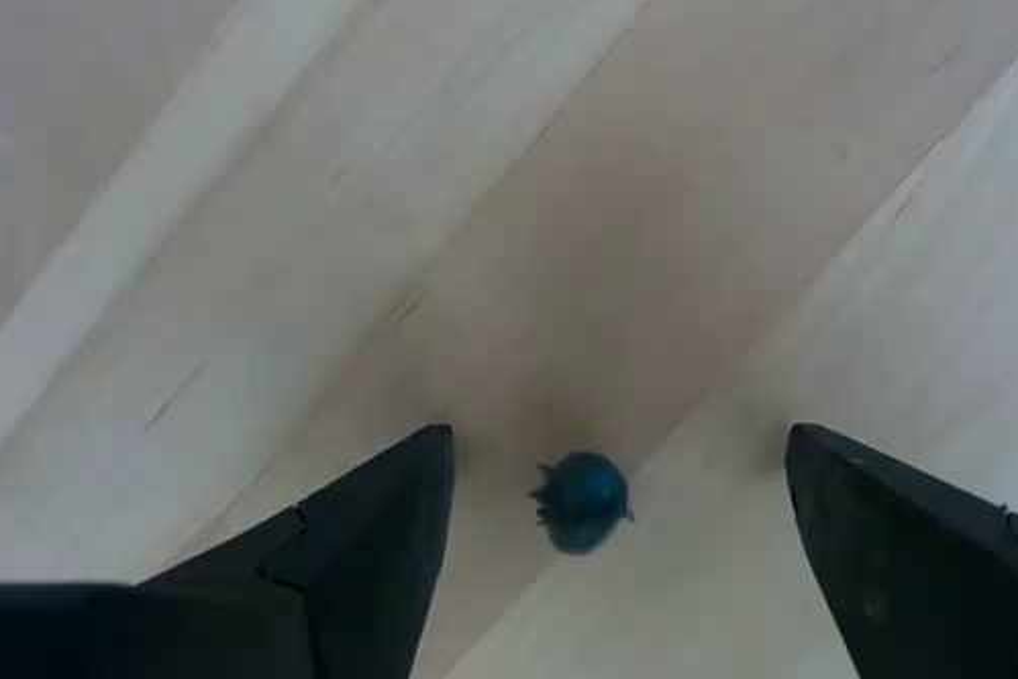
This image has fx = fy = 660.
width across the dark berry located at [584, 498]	16 mm
